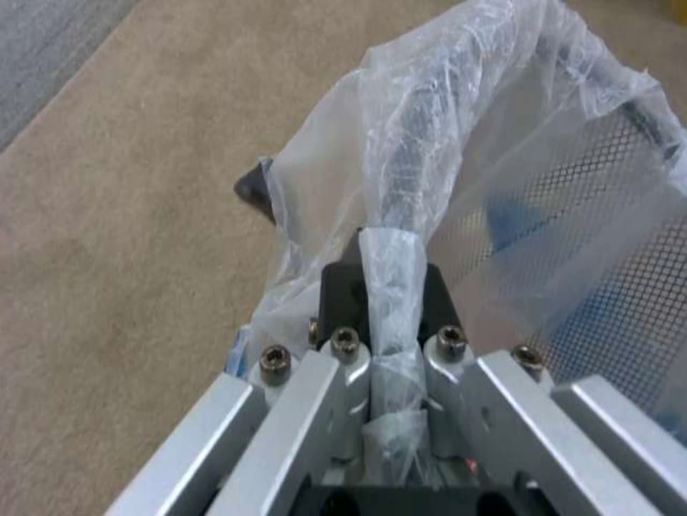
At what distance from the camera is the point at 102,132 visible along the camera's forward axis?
0.537 m

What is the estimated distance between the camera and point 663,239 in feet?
0.587

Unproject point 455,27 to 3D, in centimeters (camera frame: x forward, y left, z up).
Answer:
(12.3, -4.0, 6.1)

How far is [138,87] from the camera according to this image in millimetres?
587

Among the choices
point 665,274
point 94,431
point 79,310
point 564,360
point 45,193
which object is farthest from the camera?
point 45,193

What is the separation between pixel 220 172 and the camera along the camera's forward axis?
1.691ft

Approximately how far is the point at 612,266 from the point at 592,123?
7.0cm

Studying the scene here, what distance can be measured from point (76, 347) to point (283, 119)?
14.39 inches

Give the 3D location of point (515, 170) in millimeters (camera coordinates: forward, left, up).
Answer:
(188, -93, 36)

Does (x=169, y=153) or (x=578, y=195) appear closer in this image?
(x=578, y=195)

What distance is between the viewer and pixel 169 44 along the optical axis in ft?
2.114

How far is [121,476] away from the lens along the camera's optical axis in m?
0.338

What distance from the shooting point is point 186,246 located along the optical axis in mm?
456

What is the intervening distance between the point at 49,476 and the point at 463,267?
15.96 inches

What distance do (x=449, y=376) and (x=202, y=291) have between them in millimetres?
391

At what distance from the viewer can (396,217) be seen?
0.109 m

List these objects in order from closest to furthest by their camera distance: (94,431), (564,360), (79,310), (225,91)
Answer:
1. (564,360)
2. (94,431)
3. (79,310)
4. (225,91)

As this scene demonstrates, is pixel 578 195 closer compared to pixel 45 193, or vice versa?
pixel 578 195

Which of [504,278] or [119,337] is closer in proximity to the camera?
[504,278]

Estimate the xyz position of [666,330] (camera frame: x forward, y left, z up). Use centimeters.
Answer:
(18.7, -17.3, -2.8)

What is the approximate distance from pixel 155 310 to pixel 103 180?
0.193 metres

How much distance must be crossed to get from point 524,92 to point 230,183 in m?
0.430

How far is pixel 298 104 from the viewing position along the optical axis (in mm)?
590
